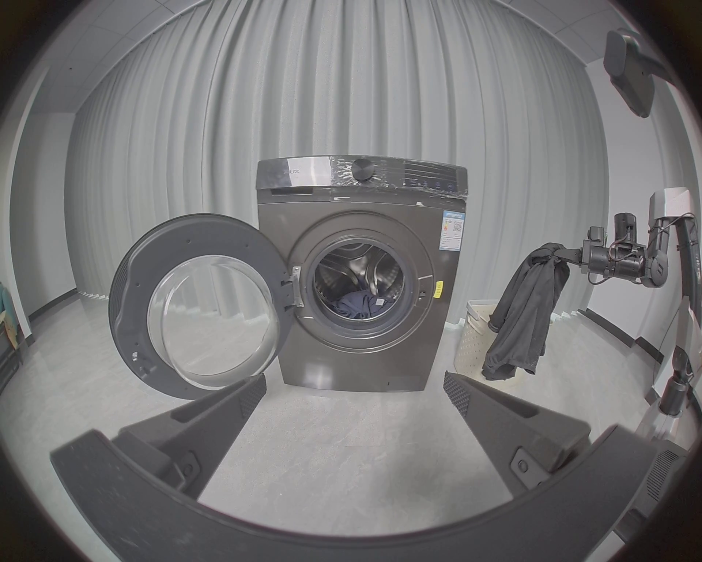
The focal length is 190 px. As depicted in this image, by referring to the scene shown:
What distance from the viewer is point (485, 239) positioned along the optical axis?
3.403 feet

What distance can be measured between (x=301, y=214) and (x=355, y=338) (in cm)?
42.7

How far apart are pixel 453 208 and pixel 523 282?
0.876 feet

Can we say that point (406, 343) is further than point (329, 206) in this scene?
Yes

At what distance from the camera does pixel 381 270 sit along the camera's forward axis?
859 millimetres

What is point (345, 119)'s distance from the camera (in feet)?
2.777

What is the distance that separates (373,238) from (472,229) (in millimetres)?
849

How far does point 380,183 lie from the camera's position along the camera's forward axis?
451 millimetres

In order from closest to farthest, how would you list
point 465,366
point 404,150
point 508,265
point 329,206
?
point 329,206 → point 465,366 → point 404,150 → point 508,265

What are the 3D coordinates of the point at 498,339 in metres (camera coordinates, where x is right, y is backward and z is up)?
(0.401, -0.421, -0.162)

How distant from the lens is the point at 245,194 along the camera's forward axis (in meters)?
0.969

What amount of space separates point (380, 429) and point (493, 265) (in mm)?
1154

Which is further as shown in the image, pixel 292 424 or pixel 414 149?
pixel 414 149

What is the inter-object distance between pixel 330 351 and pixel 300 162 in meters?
0.606

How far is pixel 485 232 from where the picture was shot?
1024 mm

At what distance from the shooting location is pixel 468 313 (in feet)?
2.478

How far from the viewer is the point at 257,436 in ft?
1.657

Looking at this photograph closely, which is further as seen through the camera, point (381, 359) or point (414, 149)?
point (414, 149)

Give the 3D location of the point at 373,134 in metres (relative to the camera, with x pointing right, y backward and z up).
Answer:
(0.117, -0.821, 0.742)

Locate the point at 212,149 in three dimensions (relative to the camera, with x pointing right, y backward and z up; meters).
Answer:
(-0.827, -0.843, 0.789)

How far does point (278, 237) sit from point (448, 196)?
48.9cm

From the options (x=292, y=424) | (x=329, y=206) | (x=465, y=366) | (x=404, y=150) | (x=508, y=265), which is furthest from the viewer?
(x=508, y=265)

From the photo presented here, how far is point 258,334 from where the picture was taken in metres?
0.472
